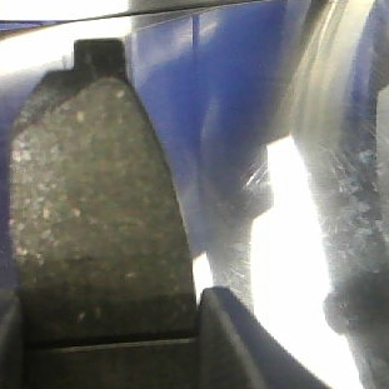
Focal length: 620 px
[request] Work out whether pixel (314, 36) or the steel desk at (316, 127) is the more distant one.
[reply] Pixel (314, 36).
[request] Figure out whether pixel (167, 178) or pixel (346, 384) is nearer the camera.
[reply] Pixel (167, 178).
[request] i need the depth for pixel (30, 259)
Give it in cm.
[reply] 11 centimetres.
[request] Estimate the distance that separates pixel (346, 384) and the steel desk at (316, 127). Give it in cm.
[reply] 25 centimetres.
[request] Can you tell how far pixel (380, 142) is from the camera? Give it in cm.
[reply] 62 centimetres.
